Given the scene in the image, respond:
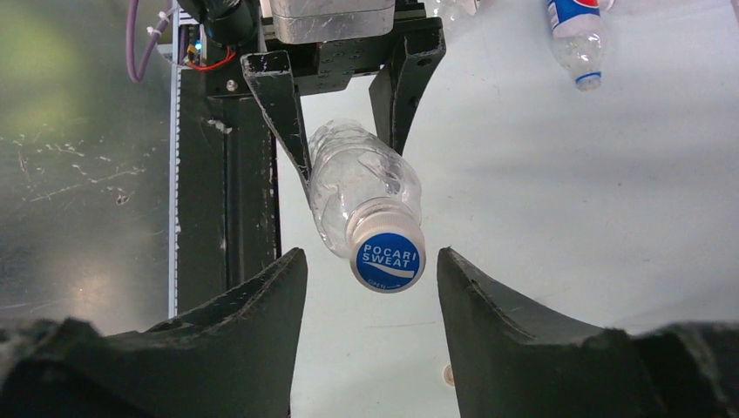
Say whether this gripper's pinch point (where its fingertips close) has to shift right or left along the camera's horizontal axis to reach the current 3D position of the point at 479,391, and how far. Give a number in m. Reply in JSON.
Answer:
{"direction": "right", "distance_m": 0.026}

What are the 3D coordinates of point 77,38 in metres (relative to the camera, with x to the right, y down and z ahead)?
(-0.404, -0.234, 0.507)

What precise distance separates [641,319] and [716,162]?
25.4 centimetres

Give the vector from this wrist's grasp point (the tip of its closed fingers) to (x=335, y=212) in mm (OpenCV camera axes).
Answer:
(-17, -17, 28)

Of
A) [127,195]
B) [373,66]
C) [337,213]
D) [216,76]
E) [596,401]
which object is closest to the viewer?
[596,401]

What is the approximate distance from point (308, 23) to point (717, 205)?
0.62 m

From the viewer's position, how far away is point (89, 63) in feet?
1.64

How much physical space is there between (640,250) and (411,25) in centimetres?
47.4

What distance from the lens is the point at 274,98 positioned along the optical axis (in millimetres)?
187

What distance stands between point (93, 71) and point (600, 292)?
725mm

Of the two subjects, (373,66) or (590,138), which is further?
(590,138)

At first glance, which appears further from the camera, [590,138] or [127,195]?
[590,138]

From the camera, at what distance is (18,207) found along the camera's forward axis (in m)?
0.46

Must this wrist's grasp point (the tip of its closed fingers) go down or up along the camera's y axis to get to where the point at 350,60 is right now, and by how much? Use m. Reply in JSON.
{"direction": "up", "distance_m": 0.098}

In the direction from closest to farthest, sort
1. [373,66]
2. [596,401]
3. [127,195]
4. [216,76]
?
[596,401] < [373,66] < [127,195] < [216,76]

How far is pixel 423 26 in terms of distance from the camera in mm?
178

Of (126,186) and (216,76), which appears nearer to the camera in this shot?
(126,186)

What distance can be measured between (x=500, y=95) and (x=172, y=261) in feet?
1.58

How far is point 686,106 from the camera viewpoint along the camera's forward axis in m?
0.53

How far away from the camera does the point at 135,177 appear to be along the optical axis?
0.47 metres

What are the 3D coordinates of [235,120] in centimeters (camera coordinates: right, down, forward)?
(-18.1, -11.7, 49.3)

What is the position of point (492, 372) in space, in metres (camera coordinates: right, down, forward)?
(0.025, 0.034, 0.077)

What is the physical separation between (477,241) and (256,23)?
41.7 cm

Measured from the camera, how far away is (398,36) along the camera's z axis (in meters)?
0.18

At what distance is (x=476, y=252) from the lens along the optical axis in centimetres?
47.5

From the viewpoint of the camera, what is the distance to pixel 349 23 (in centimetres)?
12.6

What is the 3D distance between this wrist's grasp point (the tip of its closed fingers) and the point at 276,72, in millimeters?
92
